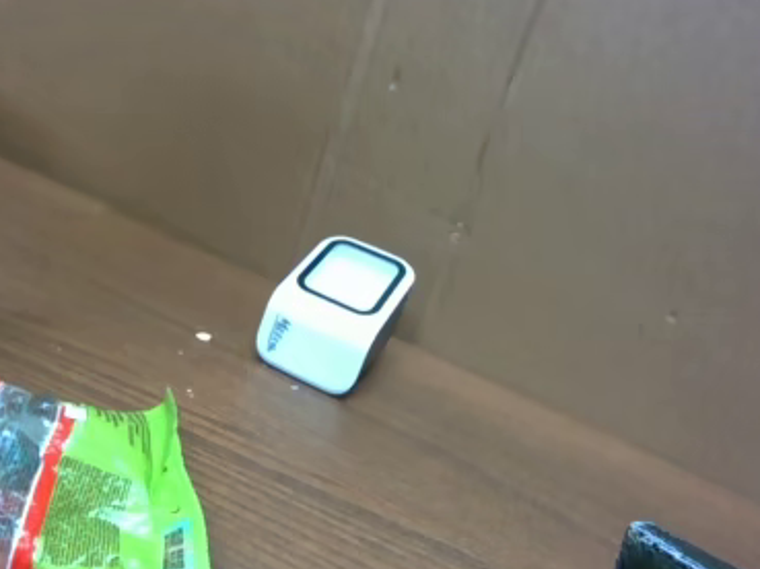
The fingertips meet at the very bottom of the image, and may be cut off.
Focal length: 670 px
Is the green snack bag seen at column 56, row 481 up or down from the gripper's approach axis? down
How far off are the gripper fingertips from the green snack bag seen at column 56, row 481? 9.8 inches
